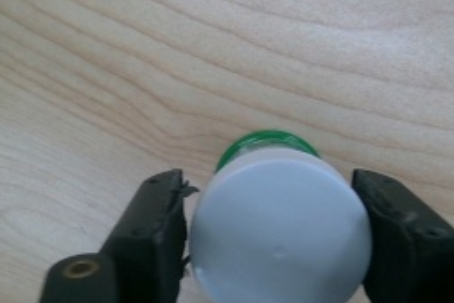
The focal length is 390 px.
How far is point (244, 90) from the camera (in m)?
0.13
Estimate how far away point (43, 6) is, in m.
0.13
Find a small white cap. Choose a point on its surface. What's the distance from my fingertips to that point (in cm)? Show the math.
Where the fingertips would meet: at (267, 201), depth: about 11.2 cm
Small white cap: at (280, 241), depth: about 8.4 cm
Ahead = object depth - fingertip depth = 8.4 - 11.2 = -2.8 cm
Right of the fingertips: about 0.1 cm
Down from the fingertips: about 0.7 cm
Straight-line distance = sqrt(ahead^2 + right^2 + down^2) = sqrt((-2.8)^2 + 0.1^2 + 0.7^2) = 2.9 cm
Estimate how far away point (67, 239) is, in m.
0.15
